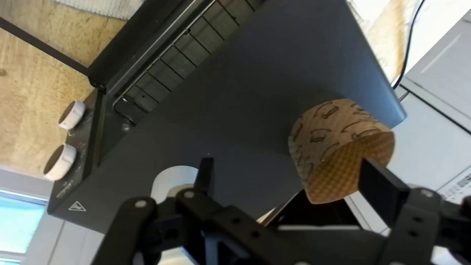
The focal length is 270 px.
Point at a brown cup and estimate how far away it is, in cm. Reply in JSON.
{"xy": [335, 145], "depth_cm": 21.5}
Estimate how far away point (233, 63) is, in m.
0.22
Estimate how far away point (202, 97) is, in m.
0.23
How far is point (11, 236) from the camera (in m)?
1.21
